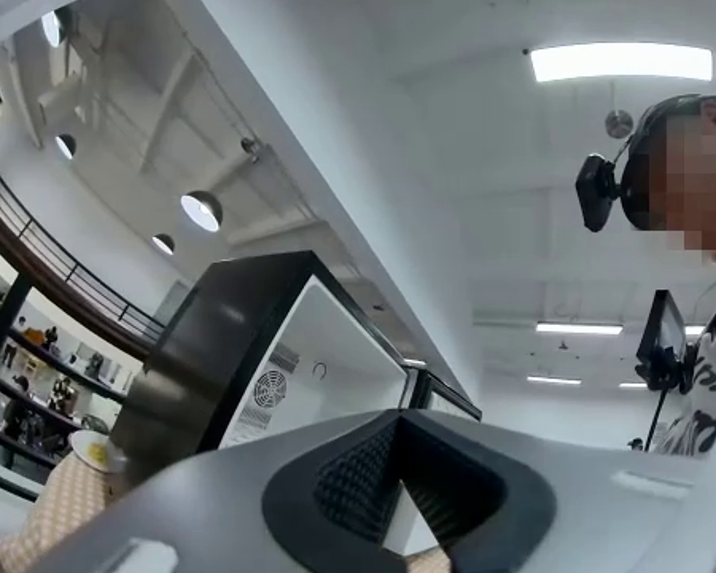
By how much does the camera's distance to the spot at pixel (511,322) exceed its distance to the spot at pixel (422,183), in m?
1.53 meters.
From the camera's point of view, which is nearer: the spot at pixel (567,209) or the spot at pixel (241,212)?
The spot at pixel (567,209).
what is distance of the spot at pixel (298,206) to the camera
(in m)
3.97 meters.
I'm wondering how far the spot at pixel (567,209) is from the spot at pixel (422,183). (in m)
1.75 meters.
Does the spot at pixel (560,432) fall at a range of less than 3 meters from the camera? Reply YES or NO.
NO.
If I'm looking through this camera, how far away is the spot at pixel (255,209), in m?
4.46 meters.
